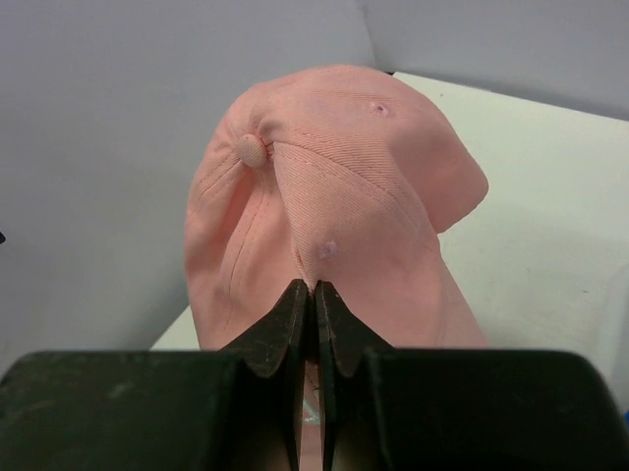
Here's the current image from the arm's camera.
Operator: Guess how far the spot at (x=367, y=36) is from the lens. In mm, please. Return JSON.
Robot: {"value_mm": 683}
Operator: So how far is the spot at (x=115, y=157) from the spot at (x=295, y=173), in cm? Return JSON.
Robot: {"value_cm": 43.4}
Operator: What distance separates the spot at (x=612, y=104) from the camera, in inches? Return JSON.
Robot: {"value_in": 18.8}
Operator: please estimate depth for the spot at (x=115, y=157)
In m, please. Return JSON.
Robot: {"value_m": 0.488}
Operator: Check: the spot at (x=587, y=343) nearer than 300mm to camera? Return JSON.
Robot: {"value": false}
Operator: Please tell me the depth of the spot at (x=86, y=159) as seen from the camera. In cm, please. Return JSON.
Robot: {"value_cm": 46.6}
